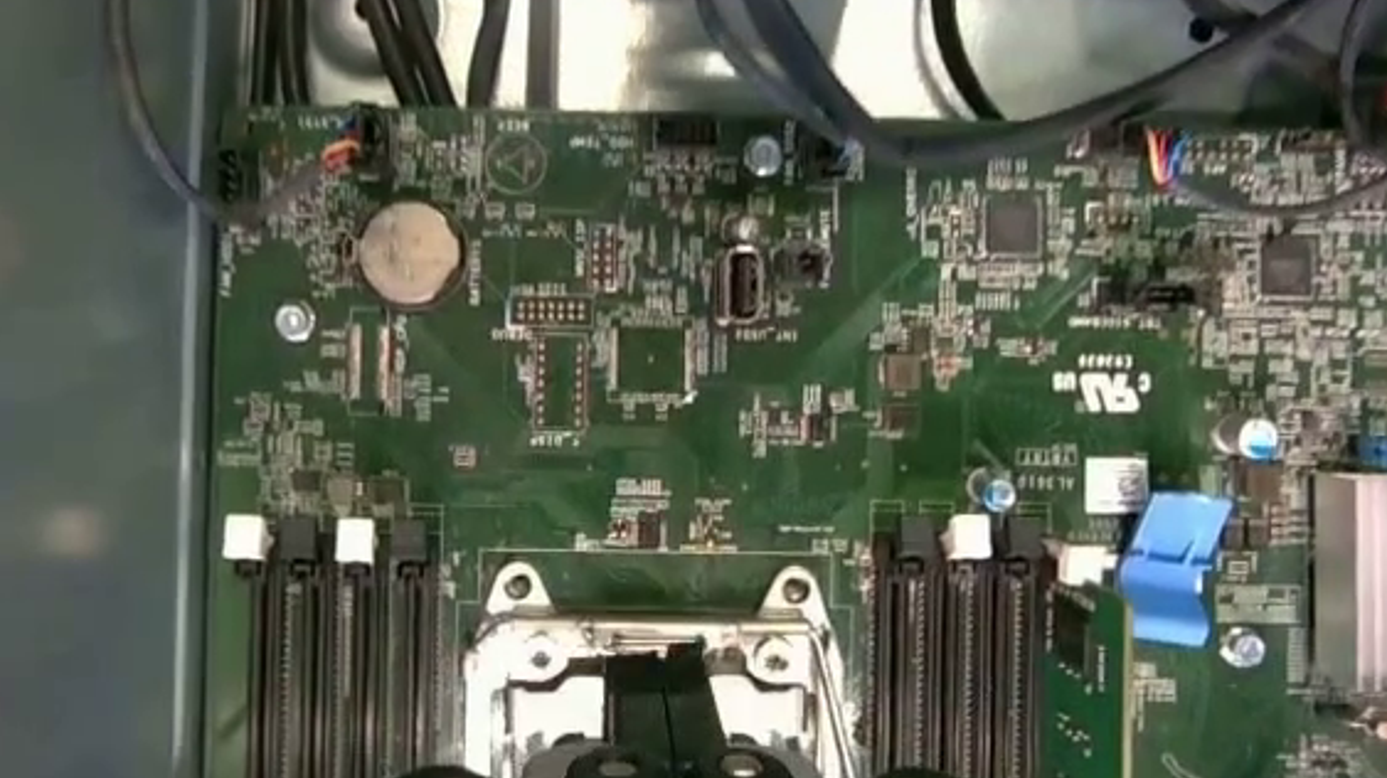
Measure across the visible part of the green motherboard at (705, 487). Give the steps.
Physical size ≈ 22.6 cm
Opposite edges: (211, 481), (1313, 495)
Size in pixels = √((1313 - 211)² + (495 - 481)²) = 1102 px
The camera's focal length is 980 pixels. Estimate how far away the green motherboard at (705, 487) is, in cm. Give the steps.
Depth = focal length · physical size / size in pixels = 980 · 22.6 / 1102 = 20.1 cm
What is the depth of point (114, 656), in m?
0.164
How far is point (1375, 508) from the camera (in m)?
0.189
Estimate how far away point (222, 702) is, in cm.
19.3
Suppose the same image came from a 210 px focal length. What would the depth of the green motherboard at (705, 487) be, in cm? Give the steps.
Depth = focal length · physical size / size in pixels = 210 · 22.6 / 1102 = 4.3 cm
